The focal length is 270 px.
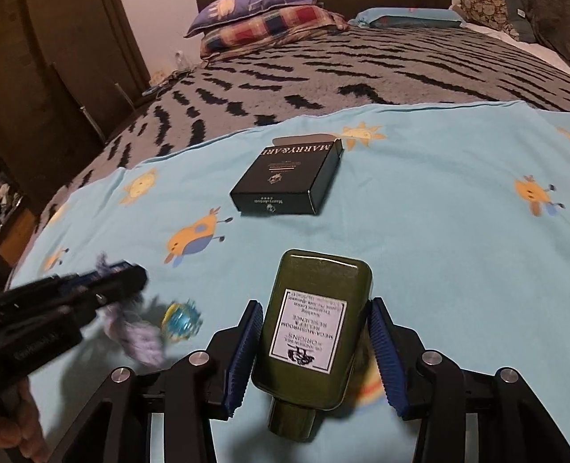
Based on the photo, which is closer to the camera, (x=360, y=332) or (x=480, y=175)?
(x=360, y=332)

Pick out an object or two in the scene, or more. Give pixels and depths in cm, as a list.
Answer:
- fabric (136,334): 14.4 cm
- black box (289,184): 20.0 cm
- sheet (469,215): 15.3 cm
- bottle (313,326): 10.1 cm

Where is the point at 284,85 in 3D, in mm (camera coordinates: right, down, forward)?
(-6, -286, 486)

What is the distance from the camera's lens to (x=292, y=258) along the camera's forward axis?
0.113 meters

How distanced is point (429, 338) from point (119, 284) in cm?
17.4

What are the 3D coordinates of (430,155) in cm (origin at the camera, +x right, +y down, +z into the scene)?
(12.4, -6.7, 20.5)

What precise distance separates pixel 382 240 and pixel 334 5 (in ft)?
5.195

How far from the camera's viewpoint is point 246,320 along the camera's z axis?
10.2cm

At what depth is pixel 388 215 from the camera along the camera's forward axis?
17.5 centimetres

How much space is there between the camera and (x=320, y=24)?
3.101ft

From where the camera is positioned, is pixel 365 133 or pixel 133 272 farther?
pixel 365 133

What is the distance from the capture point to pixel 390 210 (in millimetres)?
178

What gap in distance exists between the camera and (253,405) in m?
0.119

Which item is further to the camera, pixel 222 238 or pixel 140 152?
pixel 140 152

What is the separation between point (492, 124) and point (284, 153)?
0.229 meters

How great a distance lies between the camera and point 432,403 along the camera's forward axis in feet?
0.172

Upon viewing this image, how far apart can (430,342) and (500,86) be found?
45.9cm

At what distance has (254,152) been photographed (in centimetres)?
29.5
